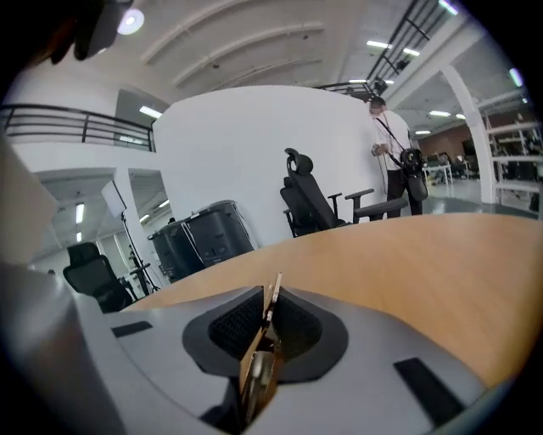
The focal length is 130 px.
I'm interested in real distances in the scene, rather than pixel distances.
point [205, 147] → point [169, 216] length: 13.4 ft
the chair @ [314, 200] → point [209, 213] length: 3.5 ft
point [219, 176] observed depth: 6.1 ft
